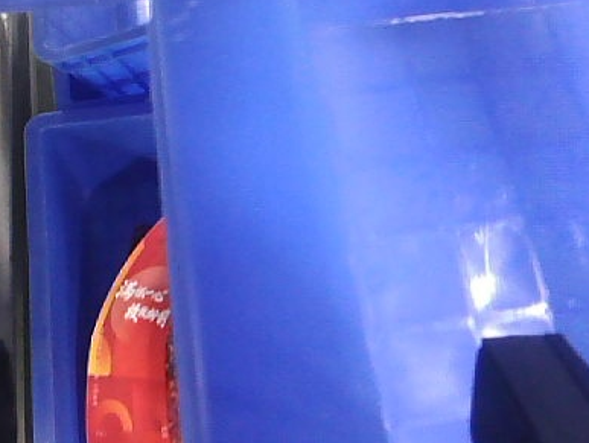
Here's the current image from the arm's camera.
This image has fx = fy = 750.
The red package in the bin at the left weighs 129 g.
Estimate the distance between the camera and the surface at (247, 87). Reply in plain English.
The camera is separated from the surface at (247, 87) by 116 mm.

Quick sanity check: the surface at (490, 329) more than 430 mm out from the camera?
No

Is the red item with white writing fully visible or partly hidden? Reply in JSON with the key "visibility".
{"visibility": "partly hidden"}

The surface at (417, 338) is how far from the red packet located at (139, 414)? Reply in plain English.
Between the red packet located at (139, 414) and the surface at (417, 338), the distance is 478 mm.

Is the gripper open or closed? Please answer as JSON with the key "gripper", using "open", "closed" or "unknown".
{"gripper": "unknown"}

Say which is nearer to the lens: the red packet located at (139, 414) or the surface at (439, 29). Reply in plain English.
Between the red packet located at (139, 414) and the surface at (439, 29), the one that comes first in depth is the surface at (439, 29).

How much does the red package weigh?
129 g

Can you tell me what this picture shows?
Blue plastic bins seen up close, with a red printed package with white writing in the one at the left and a black gripper part at the lower right.

